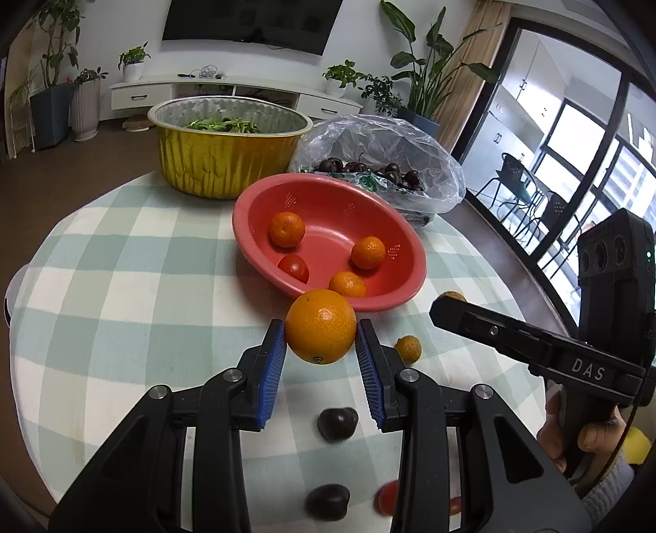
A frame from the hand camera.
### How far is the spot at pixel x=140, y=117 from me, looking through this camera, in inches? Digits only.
57.4

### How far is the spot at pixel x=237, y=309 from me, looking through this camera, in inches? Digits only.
8.3

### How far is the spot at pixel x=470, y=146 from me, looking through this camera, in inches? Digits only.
87.3

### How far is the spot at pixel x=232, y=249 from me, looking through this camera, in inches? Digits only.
10.2

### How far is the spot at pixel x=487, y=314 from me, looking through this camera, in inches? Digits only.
4.6

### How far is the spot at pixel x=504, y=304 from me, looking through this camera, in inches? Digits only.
13.5

